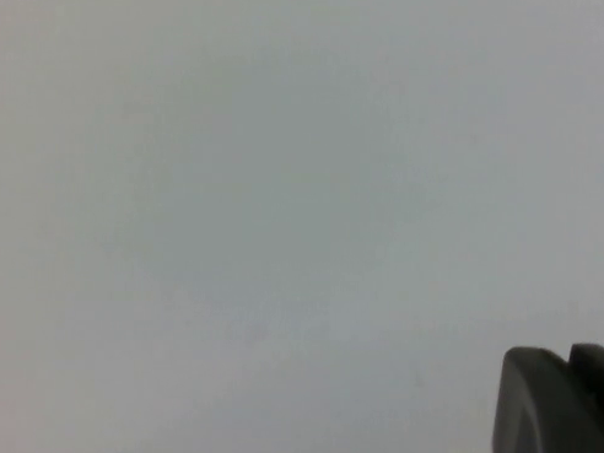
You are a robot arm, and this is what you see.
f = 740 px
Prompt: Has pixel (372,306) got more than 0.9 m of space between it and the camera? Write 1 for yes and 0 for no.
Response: 0

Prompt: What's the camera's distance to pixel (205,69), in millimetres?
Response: approx. 374 mm

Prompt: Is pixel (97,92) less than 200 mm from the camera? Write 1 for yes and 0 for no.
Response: 0

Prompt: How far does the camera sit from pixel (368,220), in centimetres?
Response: approx. 39.8 cm

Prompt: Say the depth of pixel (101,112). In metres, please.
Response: approx. 0.377 m

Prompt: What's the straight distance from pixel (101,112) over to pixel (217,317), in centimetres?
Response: approx. 12.6 cm

